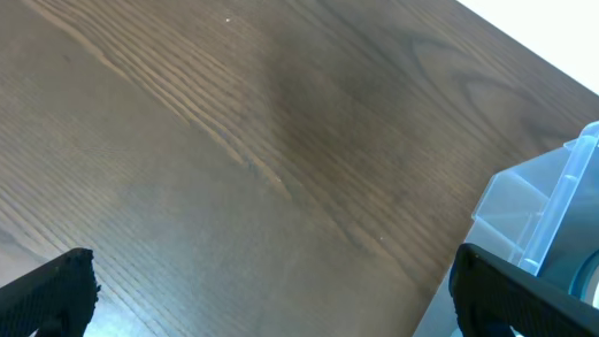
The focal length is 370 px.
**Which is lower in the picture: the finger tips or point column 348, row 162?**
the finger tips

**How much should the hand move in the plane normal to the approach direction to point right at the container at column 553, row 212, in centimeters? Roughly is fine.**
right by 22 cm, down by 11 cm

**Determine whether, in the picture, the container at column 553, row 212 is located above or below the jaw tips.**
above

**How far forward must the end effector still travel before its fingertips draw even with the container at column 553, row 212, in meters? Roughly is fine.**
0.16 m

